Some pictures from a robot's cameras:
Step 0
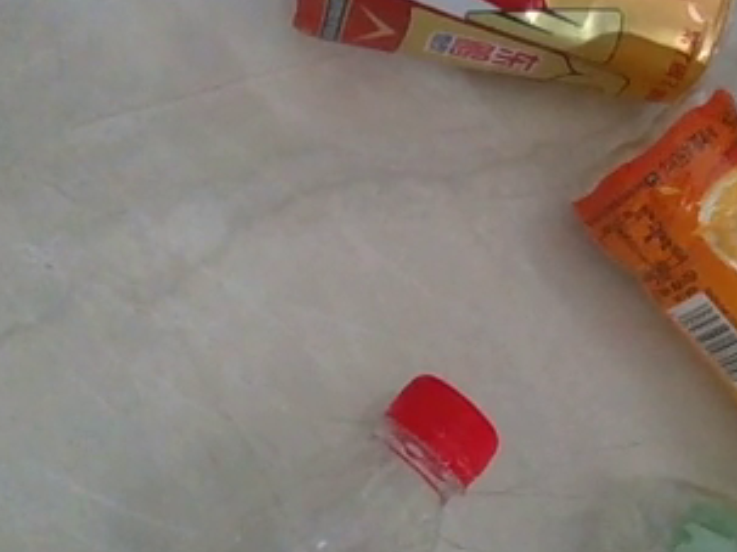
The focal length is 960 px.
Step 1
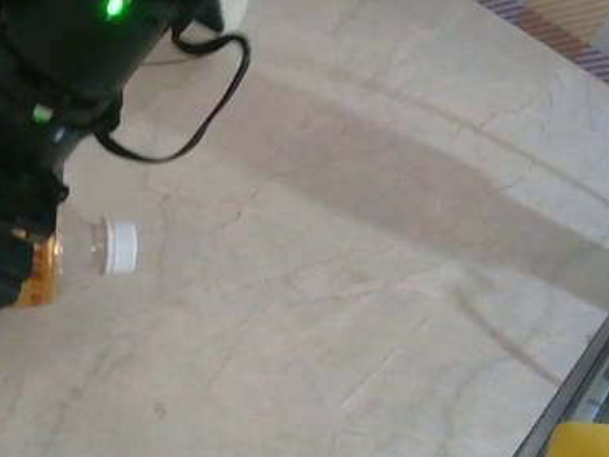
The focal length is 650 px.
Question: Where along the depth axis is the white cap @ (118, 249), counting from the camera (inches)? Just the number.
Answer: 14.1

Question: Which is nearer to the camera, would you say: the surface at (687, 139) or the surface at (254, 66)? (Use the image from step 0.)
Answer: surface at (687, 139)

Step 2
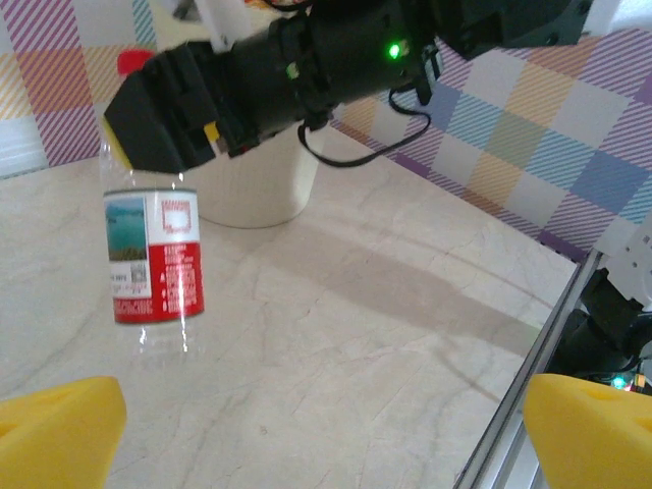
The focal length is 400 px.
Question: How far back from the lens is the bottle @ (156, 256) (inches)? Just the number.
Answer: 10.4

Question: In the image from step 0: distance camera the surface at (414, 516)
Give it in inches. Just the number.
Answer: 11.4

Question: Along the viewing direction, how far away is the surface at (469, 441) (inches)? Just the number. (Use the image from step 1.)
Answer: 16.4

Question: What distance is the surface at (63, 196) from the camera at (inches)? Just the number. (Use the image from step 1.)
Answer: 10.9

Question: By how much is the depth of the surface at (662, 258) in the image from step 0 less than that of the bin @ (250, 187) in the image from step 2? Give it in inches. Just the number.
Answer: 10.3

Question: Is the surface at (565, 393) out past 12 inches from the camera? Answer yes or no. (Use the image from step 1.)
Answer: Yes.

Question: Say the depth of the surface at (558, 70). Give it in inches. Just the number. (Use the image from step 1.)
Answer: 28.2

